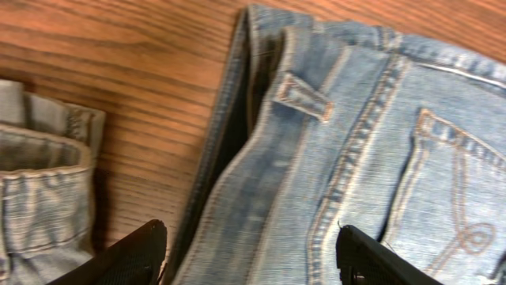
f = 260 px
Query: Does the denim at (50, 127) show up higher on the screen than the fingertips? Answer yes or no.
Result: yes
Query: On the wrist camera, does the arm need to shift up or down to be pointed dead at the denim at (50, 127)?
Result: up
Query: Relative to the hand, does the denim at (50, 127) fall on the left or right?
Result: left
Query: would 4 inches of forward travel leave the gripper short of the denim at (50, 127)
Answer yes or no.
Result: no
